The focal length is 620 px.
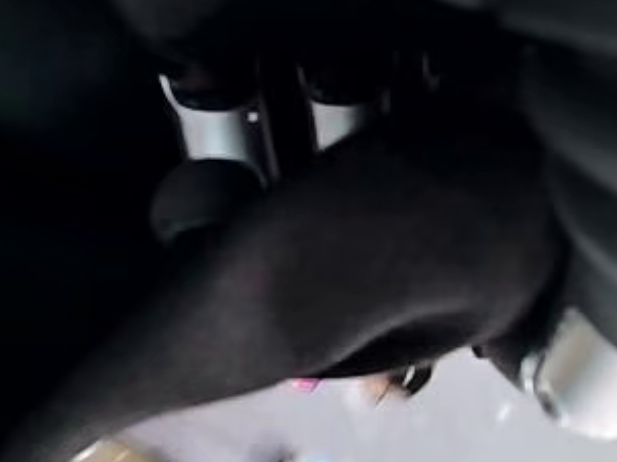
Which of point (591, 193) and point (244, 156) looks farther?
point (244, 156)

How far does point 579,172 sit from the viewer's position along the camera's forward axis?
0.225ft

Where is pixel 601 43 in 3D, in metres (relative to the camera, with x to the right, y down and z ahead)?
(0.027, -0.017, 0.056)

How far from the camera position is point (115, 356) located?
3.53 inches

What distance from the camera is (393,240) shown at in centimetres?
8.3

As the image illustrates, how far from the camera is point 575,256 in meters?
0.075

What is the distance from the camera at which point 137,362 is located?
88mm

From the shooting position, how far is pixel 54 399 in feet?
0.305

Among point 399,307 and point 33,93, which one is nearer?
point 399,307

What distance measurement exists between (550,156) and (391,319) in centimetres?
3.0

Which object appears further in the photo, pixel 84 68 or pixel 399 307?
pixel 84 68

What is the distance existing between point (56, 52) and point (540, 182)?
0.088 meters

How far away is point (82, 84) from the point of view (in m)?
0.122

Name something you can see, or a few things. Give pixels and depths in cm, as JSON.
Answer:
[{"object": "black cloth", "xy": [378, 258], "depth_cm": 8.3}]

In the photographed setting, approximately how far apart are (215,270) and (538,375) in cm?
5.1

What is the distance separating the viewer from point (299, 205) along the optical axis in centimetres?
8.6

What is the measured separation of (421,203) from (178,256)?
0.036 metres

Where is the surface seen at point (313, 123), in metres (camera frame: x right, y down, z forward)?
(0.001, -0.018, 0.107)
